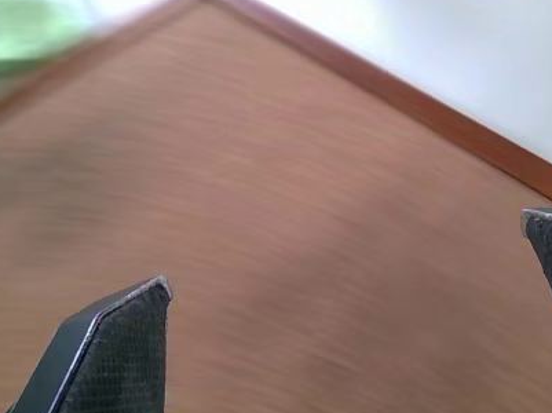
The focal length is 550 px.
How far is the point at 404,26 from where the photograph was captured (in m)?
0.359

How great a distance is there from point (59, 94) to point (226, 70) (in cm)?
10.3

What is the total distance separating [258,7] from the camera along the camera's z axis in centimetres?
37.6

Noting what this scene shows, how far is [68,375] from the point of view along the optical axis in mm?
67

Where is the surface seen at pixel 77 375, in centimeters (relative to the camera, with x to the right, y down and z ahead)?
(-2.5, 2.1, 6.8)

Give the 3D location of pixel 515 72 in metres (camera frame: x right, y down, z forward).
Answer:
(0.144, -0.080, 0.326)

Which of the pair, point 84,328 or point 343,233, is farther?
point 343,233

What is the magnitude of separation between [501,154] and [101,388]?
0.252 meters

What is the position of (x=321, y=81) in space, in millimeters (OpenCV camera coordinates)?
(27, -73, 324)

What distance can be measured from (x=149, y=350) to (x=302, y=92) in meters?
0.247

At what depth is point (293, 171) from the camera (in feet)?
0.929

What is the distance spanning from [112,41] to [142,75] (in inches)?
1.72

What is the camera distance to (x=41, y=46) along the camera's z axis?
0.364m

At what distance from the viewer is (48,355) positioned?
0.072 metres

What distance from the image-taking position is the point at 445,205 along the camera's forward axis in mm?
261

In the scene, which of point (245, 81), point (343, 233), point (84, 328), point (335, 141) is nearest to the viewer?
point (84, 328)

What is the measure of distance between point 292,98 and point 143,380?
249 mm

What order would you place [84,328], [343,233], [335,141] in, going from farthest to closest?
[335,141] → [343,233] → [84,328]

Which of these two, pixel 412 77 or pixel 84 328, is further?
pixel 412 77

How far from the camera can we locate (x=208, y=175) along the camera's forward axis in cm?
28.7

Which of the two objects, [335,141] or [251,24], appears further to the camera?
[251,24]

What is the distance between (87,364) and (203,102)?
26.5cm

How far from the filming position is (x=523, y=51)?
33.8 cm
